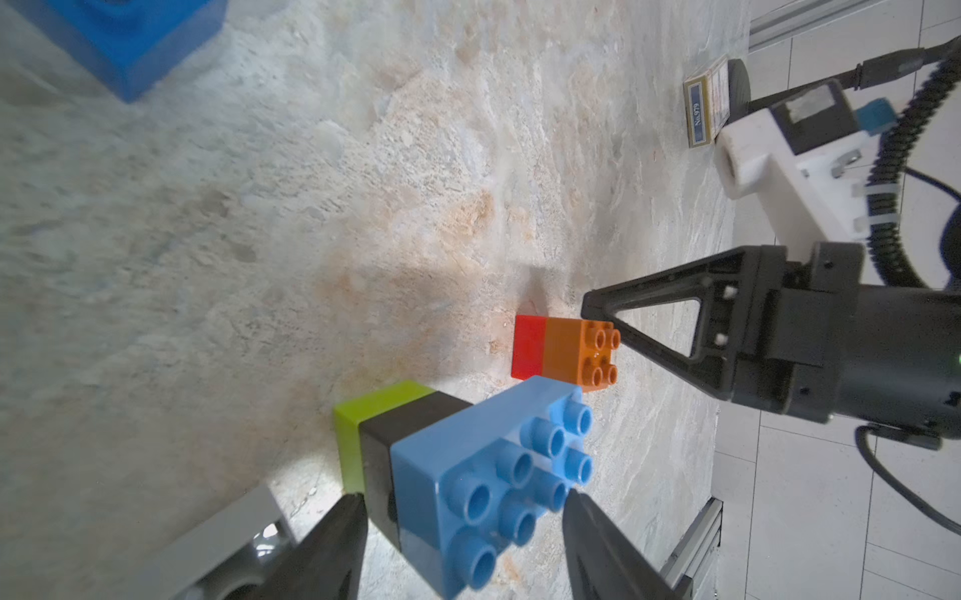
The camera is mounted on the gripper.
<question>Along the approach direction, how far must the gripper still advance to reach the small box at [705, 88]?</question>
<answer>304 millimetres</answer>
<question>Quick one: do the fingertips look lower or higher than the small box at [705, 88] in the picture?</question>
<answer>lower</answer>
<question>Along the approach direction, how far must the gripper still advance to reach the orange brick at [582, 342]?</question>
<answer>63 millimetres</answer>
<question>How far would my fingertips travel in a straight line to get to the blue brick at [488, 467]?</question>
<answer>24 millimetres</answer>
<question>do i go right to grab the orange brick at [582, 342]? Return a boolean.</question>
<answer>true</answer>
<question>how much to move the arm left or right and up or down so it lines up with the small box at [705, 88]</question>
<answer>222 millimetres to the right; 124 millimetres up</answer>
